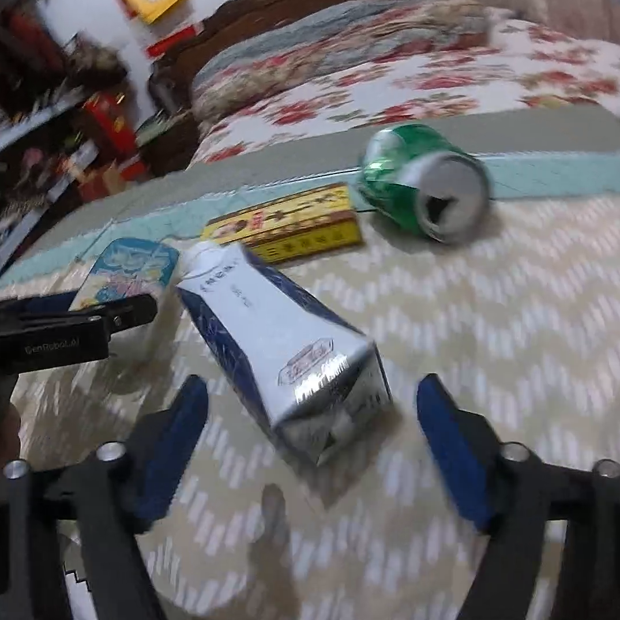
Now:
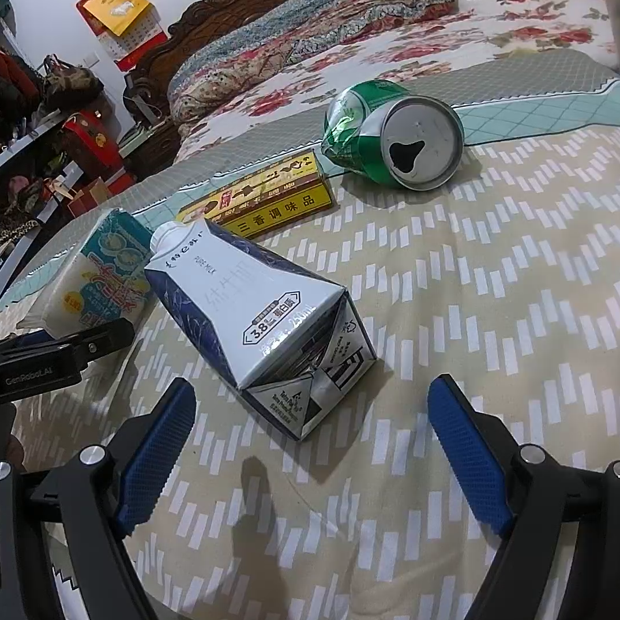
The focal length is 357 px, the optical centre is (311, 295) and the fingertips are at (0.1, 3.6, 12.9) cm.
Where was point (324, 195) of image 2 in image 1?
[353, 232]
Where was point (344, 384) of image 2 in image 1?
[360, 419]
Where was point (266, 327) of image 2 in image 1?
[301, 370]
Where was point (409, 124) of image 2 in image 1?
[445, 180]
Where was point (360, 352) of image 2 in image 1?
[378, 393]
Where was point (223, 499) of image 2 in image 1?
[240, 510]
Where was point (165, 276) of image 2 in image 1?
[200, 300]
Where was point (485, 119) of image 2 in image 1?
[511, 174]
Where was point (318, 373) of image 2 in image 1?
[339, 408]
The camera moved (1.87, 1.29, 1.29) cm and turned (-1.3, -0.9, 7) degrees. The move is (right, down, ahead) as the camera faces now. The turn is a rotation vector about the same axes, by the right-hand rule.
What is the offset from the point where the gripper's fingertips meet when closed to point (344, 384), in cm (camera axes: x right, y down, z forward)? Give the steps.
Match in image 1: (360, 419)
Lens distortion: too large to triangulate
Estimated depth: about 12.9 cm
Right of the camera = (x - centre x) * depth / focal length = (344 - 311) * 12.9 / 357 = 1.2 cm
Down from the camera = (y - centre y) * depth / focal length = (384 - 295) * 12.9 / 357 = 3.2 cm
From the fingertips = (right, down, depth) - fingertips = (1.2, 3.2, 12.9) - (0.1, 3.6, 12.9) = (1.1, -0.4, 0.0) cm
Between the fingers? yes
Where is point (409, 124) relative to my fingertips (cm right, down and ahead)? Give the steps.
Match in image 1: (445, 180)
Lens distortion: too large to triangulate
Estimated depth: about 17.6 cm
Right of the camera: about 5.4 cm
Down from the camera: about -9.4 cm
From the fingertips = (right, down, depth) - fingertips = (5.4, -9.4, 17.6) - (0.1, 3.6, 12.9) = (5.3, -13.0, 4.7) cm
Between the fingers? no
